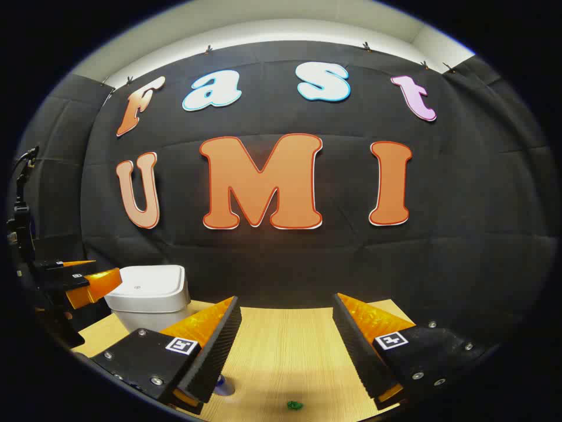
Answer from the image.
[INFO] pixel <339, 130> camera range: 60cm
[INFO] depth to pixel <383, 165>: 61cm
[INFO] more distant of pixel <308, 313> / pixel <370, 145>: pixel <308, 313>
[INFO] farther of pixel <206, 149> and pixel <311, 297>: pixel <311, 297>
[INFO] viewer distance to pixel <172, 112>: 59cm
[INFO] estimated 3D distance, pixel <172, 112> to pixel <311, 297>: 106cm
